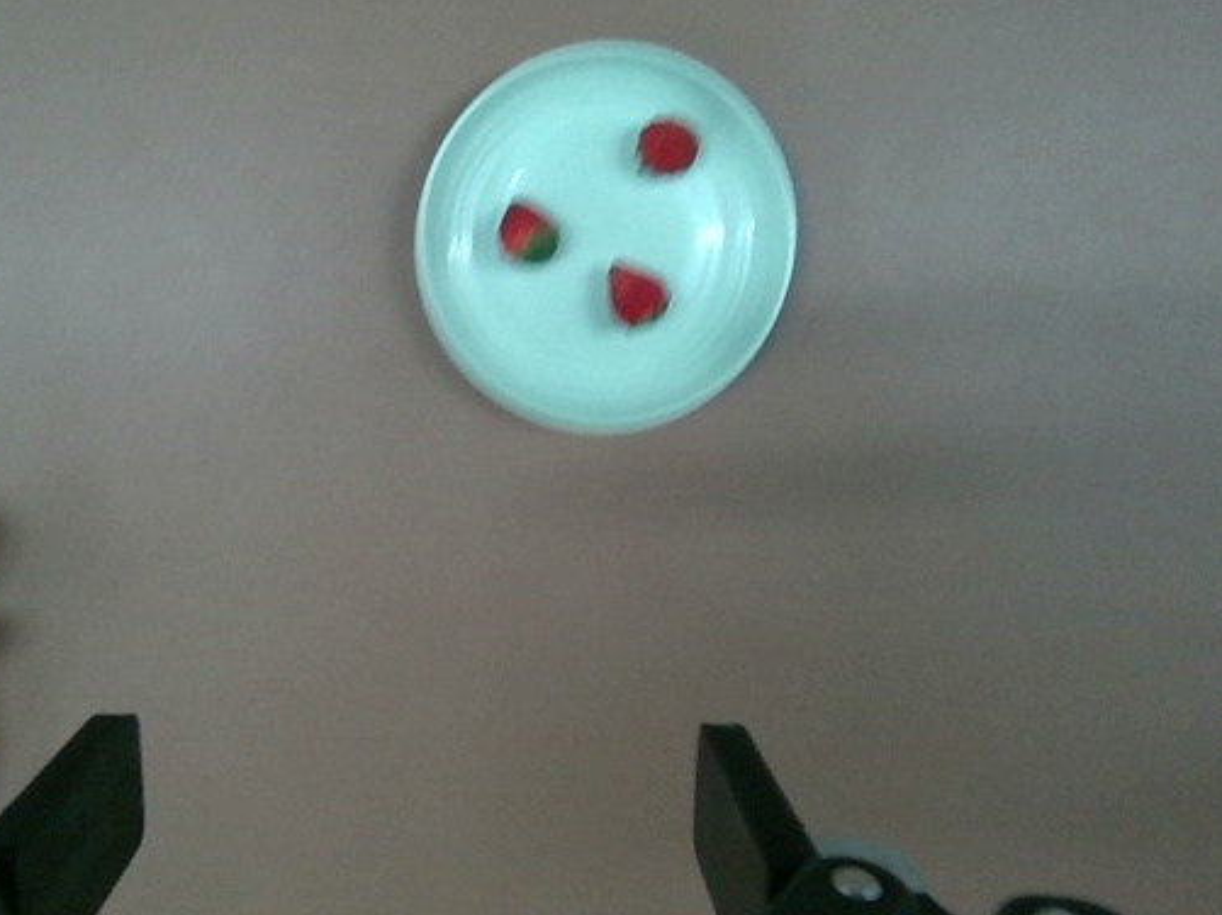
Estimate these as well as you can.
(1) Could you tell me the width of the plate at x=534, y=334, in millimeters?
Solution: 198mm.
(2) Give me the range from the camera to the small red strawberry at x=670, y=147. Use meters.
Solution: 0.487m.
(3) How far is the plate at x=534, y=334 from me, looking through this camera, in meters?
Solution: 0.522m.
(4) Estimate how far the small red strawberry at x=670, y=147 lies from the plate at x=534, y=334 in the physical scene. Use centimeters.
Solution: 12.1cm.
